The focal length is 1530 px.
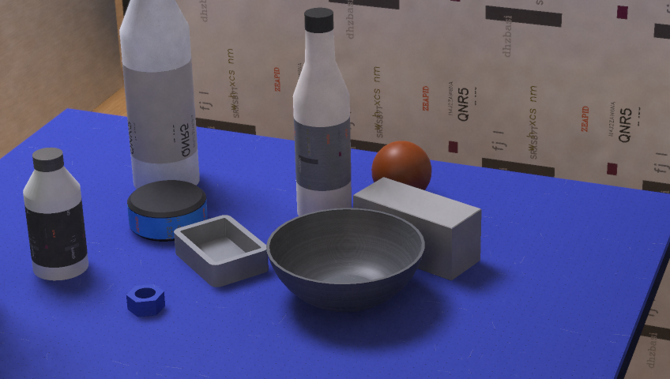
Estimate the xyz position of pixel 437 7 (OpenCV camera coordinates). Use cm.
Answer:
(13.4, -23.9, 200.5)

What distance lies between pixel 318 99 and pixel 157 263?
0.24 meters

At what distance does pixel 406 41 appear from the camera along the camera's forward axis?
2.04m

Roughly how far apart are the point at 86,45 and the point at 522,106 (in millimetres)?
2183

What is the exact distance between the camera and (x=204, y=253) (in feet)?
5.08

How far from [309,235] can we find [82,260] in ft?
0.77

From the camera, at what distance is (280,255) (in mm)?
1519

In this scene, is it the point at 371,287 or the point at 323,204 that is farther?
the point at 323,204

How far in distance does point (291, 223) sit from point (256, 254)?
0.156 feet

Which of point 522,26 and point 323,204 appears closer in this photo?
point 323,204

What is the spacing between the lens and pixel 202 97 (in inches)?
86.58

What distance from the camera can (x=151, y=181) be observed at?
67.63 inches

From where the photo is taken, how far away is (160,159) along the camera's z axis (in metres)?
1.70

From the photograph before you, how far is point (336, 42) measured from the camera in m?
2.08

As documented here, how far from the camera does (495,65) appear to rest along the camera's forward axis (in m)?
2.01

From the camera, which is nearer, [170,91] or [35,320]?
[35,320]

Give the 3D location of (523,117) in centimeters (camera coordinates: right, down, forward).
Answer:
(25.0, -9.6, 202.8)
